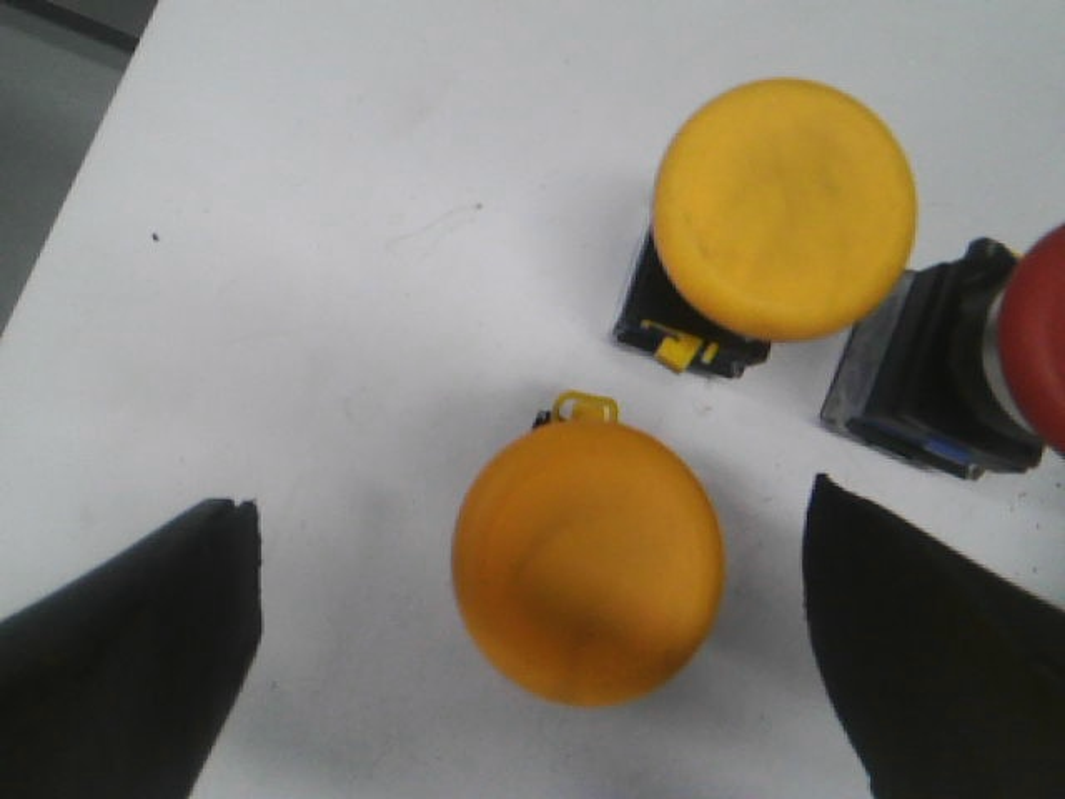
Q: The yellow button at (786, 195): how wide (cm)?
A: My estimate is 3.7 cm.
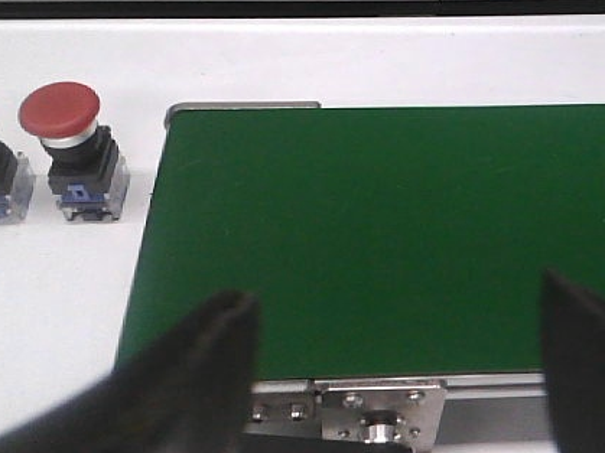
Q: The red button: how wide (cm)?
A: My estimate is 3.7 cm.
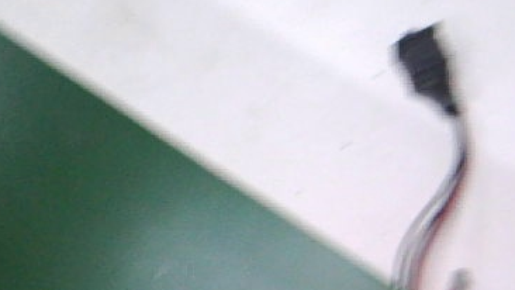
Q: The small black connector at (418, 52): how wide (cm)?
A: My estimate is 1.6 cm.
